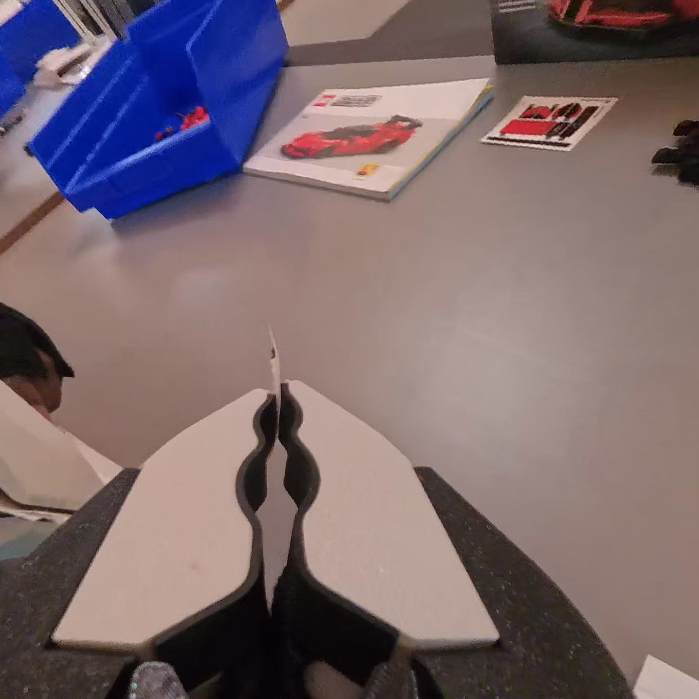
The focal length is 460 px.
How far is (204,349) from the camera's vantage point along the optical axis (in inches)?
13.14

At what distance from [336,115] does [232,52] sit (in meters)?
0.12

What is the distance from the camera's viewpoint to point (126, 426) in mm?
304

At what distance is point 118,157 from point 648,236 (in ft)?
1.84

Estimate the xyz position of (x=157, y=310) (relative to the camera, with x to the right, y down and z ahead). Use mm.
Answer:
(-169, -29, 387)

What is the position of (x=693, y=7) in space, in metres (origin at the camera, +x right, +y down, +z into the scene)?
(0.197, -0.195, 0.353)

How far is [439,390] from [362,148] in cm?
26.6

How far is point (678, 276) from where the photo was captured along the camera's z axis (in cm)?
25.6

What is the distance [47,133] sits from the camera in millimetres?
500

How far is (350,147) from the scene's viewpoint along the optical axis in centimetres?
44.3

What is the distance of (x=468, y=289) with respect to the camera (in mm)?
293

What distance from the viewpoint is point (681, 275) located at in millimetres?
256

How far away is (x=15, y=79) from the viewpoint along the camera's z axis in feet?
4.10

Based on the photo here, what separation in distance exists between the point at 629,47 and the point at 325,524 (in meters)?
0.43

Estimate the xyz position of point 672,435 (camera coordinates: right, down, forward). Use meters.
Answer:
(0.126, 0.038, 0.204)

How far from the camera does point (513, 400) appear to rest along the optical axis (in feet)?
0.77
